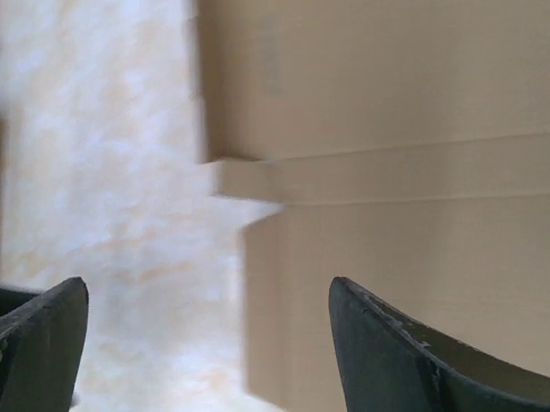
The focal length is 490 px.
Can you tell if the surface at (174, 287) is closer to the camera than the surface at (316, 240)?

Nope.

How far back from the lens is the surface at (240, 375)? Give it in centimetres. Write numbers in words.

Thirty-six centimetres.

Depth comparison between the surface at (514, 34) and the surface at (126, 382): which is farther?

The surface at (126, 382).

Please tell me the depth of the surface at (116, 293) as seen from the camera. Give it in centimetres. Write numbers in words.

Forty-two centimetres.

Find out if the surface at (233, 24) is farther than 77 centimetres from the camera

Nope.

